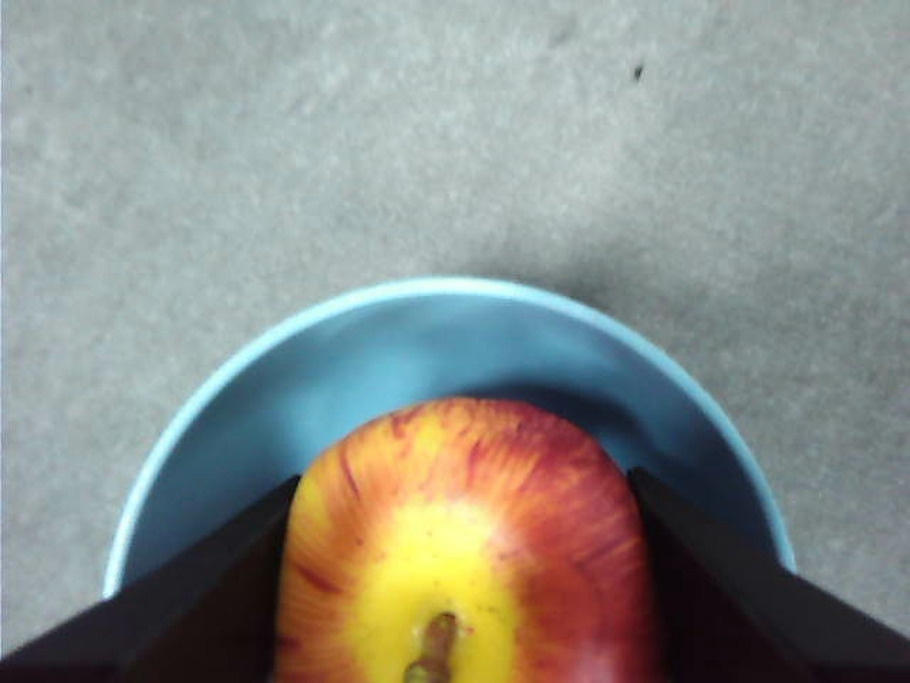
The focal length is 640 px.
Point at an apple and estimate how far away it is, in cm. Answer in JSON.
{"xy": [465, 541], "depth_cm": 9.2}
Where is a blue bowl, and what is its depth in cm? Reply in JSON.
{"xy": [371, 352], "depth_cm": 13.9}
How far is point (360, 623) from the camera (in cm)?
9.1
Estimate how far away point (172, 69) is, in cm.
18.7
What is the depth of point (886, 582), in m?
0.163
